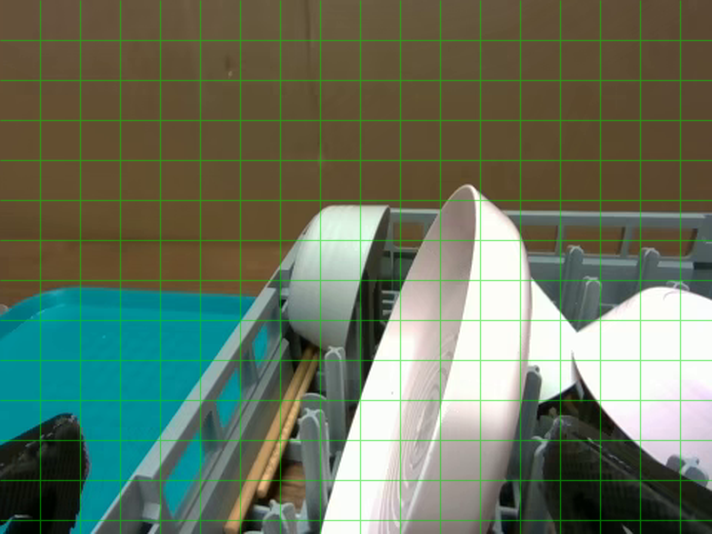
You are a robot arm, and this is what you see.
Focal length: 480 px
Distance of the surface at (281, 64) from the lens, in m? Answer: The camera sees the surface at (281, 64) at a depth of 0.548 m.
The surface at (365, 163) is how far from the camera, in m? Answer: Relative to the camera, the surface at (365, 163) sits at a depth of 0.589 m.
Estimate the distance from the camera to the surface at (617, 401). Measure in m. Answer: The camera's distance to the surface at (617, 401) comes out to 0.249 m.
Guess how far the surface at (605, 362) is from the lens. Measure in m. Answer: Measured from the camera, the surface at (605, 362) is 0.265 m away.
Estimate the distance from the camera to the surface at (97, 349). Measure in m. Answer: The distance between the lens and the surface at (97, 349) is 0.433 m.
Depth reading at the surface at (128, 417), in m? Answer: The surface at (128, 417) appears at a camera distance of 0.354 m.
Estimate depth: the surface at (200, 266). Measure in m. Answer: Looking through the camera, the surface at (200, 266) is about 0.604 m away.
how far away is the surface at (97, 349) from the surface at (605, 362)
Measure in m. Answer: A string stretched from the surface at (605, 362) to the surface at (97, 349) would measure 0.412 m.
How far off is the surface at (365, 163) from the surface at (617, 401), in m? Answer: Measured point to point, the surface at (617, 401) and the surface at (365, 163) are 0.408 m apart.
